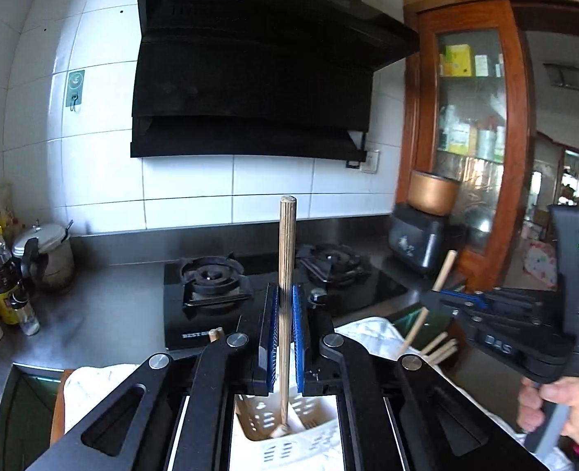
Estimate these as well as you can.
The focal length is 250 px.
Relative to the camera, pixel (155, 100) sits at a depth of 60 centimetres.
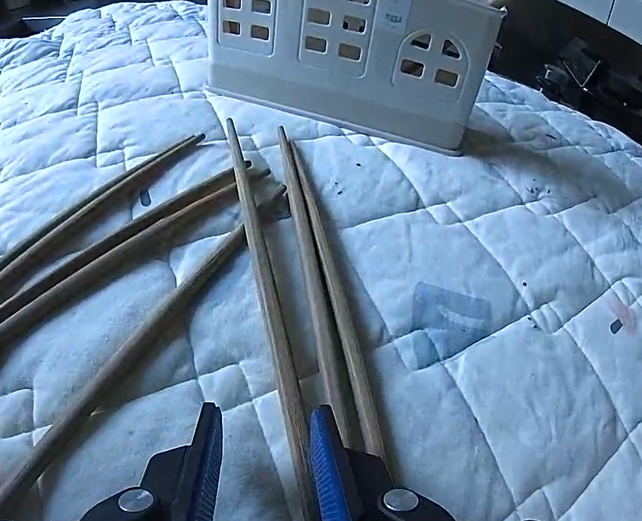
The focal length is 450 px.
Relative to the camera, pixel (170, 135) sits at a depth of 26 centimetres.
